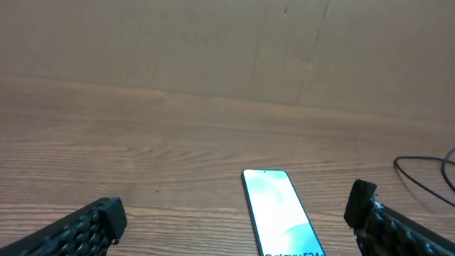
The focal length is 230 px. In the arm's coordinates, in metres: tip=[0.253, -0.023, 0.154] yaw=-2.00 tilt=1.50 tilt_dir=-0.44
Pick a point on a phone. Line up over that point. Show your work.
Phone: pixel (276, 209)
Where the gripper would land: below the picture
Error right in the picture ~ 0.095 m
Error up in the picture ~ 0.146 m
Picture right, in the arm's axes = (cos(yaw), sin(yaw)) = (cos(-2.00), sin(-2.00)) = (-0.416, -0.909)
Picture up, in the arm's axes = (-sin(yaw), cos(yaw)) = (0.909, -0.416)
Move = error right * picture right + error up * picture up = 0.095 * (-0.416, -0.909) + 0.146 * (0.909, -0.416) = (0.093, -0.147) m
New position = tip + move = (0.253, -0.023) + (0.093, -0.147) = (0.346, -0.170) m
Distance to move = sqrt(0.093**2 + (-0.147)**2) = 0.174 m
Lined up to begin with (within 0.02 m)? 0.174 >= 0.02, so no
